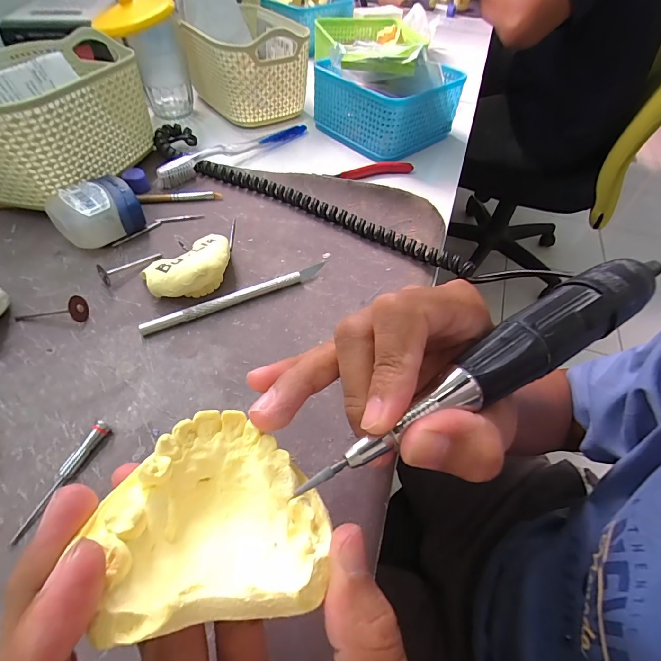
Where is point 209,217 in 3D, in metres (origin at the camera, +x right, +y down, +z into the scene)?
(-0.107, -0.101, 0.322)

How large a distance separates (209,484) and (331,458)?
8.6cm

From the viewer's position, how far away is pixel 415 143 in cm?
40.4

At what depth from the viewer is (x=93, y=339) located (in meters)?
0.238

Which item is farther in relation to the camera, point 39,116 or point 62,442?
point 39,116

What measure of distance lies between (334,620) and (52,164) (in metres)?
0.344

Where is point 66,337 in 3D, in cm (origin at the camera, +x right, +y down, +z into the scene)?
(-17.3, 0.4, 23.8)

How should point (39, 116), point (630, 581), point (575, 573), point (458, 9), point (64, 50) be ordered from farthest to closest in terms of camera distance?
1. point (458, 9)
2. point (64, 50)
3. point (575, 573)
4. point (39, 116)
5. point (630, 581)

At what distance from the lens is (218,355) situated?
23.5cm

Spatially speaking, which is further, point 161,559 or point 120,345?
point 120,345

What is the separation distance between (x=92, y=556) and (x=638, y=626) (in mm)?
286

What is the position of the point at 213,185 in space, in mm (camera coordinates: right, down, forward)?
(-114, -142, 355)

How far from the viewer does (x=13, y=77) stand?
0.280 metres

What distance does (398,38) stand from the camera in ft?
1.713

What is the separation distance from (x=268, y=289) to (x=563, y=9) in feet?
3.139

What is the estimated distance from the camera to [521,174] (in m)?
1.061

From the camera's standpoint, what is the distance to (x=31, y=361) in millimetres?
226

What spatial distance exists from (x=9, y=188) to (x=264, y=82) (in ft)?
0.864

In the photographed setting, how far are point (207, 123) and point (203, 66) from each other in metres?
0.057

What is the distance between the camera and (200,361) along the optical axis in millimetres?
231

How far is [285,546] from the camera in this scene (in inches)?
4.36

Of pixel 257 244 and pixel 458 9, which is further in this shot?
pixel 458 9

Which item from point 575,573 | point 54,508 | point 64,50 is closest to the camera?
point 54,508
